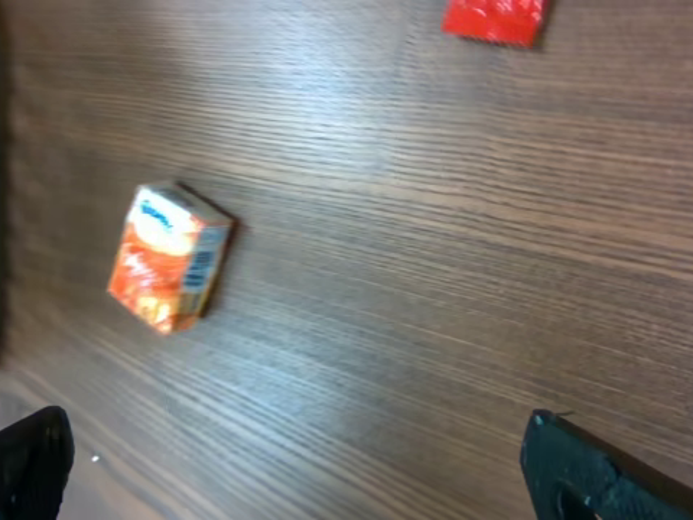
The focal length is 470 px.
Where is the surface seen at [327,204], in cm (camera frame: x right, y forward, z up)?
(-1.0, 22.8, 2.7)

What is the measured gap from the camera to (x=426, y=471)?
227mm

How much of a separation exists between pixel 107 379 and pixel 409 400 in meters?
0.224

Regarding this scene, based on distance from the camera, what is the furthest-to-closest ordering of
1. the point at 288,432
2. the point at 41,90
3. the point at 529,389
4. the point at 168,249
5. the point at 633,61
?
the point at 41,90, the point at 288,432, the point at 168,249, the point at 529,389, the point at 633,61

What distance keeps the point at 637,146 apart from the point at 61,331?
14.61 inches

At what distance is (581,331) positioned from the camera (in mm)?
191

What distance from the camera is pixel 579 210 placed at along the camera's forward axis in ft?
0.607

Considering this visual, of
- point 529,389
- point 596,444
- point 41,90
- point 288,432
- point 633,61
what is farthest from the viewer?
point 41,90

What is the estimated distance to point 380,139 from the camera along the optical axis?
0.697ft

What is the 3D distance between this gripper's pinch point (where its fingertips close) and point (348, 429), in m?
0.157

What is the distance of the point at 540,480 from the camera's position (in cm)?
9.2

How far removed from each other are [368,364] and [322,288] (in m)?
0.044

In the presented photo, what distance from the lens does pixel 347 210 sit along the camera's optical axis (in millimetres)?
224

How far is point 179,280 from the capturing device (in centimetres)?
24.1

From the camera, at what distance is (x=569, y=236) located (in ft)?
0.616

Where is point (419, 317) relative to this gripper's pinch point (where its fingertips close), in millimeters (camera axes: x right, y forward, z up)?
(43, 123, 9)

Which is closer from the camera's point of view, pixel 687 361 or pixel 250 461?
pixel 687 361

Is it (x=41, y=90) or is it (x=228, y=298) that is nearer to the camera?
(x=228, y=298)

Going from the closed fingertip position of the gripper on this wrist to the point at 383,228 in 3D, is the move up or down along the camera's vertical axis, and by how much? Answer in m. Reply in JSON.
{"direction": "up", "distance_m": 0.049}

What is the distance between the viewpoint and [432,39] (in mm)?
197

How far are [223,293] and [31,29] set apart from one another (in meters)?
0.236

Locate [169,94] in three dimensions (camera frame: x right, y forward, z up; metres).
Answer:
(-0.102, 0.258, 0.095)

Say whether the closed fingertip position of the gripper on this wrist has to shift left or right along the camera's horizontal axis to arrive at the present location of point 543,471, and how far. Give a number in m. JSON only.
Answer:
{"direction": "right", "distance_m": 0.047}

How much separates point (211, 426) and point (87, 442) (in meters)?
0.138

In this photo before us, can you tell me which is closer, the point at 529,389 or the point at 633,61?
the point at 633,61

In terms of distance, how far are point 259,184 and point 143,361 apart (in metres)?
0.152

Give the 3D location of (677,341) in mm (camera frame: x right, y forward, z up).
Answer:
(117, 179, -29)
